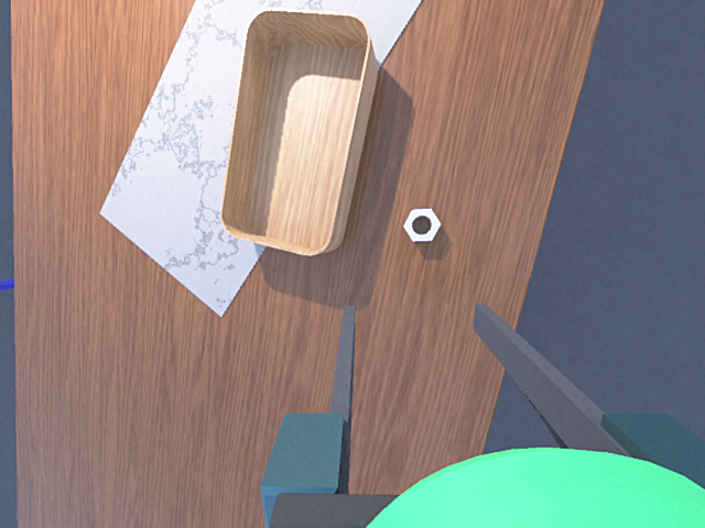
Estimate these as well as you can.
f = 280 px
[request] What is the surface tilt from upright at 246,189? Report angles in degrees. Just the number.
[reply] 2
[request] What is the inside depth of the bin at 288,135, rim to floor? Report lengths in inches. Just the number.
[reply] 1.8
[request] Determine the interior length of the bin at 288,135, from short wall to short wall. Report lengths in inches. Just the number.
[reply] 8.5
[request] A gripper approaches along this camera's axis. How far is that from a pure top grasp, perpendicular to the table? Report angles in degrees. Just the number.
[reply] 14
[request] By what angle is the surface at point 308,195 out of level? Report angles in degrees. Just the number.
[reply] 0
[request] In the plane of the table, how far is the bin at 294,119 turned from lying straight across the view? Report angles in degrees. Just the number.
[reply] 78
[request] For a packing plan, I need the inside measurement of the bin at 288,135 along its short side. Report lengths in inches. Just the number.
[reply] 4.8
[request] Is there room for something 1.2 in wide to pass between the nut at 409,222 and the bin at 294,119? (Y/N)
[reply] Y
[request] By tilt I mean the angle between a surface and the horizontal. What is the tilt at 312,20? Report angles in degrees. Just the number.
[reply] 90
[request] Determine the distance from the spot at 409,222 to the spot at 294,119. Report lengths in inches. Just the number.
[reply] 6.9
